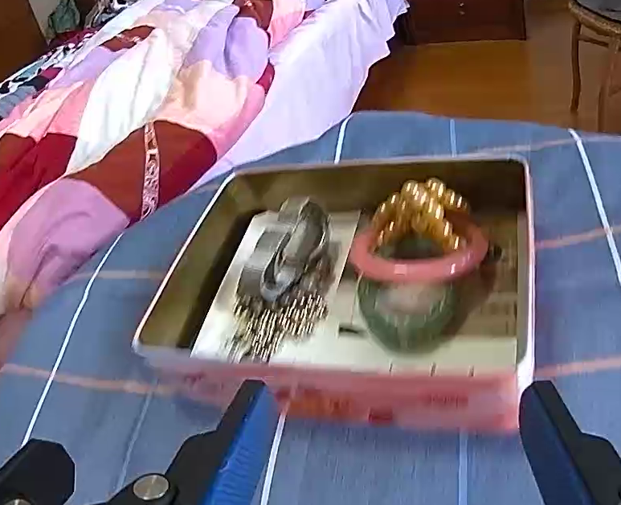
**Which is farther away in this picture, the spot at pixel 557,449 or the spot at pixel 312,122?**
spot at pixel 312,122

**camera to the spot at pixel 610,453 distance pls
In cm, please. Number only.**
7.3

**If you stretched a string from the spot at pixel 557,449 straight to the spot at pixel 157,65, how long would it be (cm)? Number only.**
94.1

**Distance, the spot at pixel 312,122 to the spot at pixel 243,129 (cm)? Number only.**
34.4

**I'd like to know which is nearer the camera: the spot at pixel 56,14 or the spot at pixel 243,129.**
spot at pixel 243,129

**What's the distance to the spot at pixel 157,65 from the camera position (cm)? Number only.**
86.4

**For this image, determine the depth of the spot at pixel 153,404. In cm, please. Number only.**
27.3

